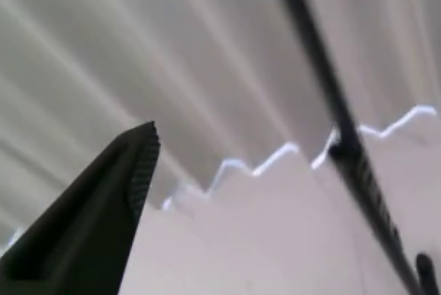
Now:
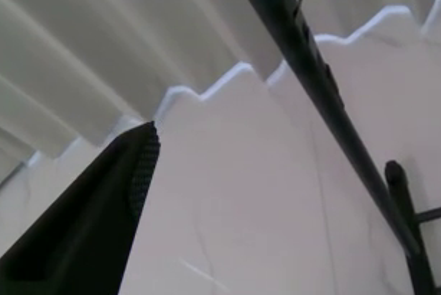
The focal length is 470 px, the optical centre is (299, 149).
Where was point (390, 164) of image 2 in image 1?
[420, 256]
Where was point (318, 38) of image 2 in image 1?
[357, 130]
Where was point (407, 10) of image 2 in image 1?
[434, 112]
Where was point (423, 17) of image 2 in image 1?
out of view
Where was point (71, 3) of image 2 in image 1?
[154, 99]
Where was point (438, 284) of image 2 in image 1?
out of view
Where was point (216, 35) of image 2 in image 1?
[271, 125]
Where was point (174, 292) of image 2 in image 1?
out of view
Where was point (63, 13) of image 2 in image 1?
[147, 106]
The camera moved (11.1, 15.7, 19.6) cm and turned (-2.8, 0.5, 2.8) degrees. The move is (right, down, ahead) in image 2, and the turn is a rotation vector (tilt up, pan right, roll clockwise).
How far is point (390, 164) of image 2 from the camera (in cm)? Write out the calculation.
Match in image 1: (420, 256)
Lens distortion: small
With the camera's turn undone = (420, 256) rotated by (2.8, -0.5, -2.8) degrees = (419, 226)
Parallax in y = 226 − 164 = 62 px
Pixels from centre = 226 − 149 = 77 px
Depth = (focal length × move down − pixels from centre × move ahead) / parallax = (470 × 15.7 − 77 × 19.6) / 62 = (7379 − 1509.2) / 62 = 5869.8 / 62 = 94.7 cm
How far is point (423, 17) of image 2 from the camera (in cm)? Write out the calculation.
Match in image 1: out of view, so can't triangulate
Depth by eye ≈ 114.5 cm
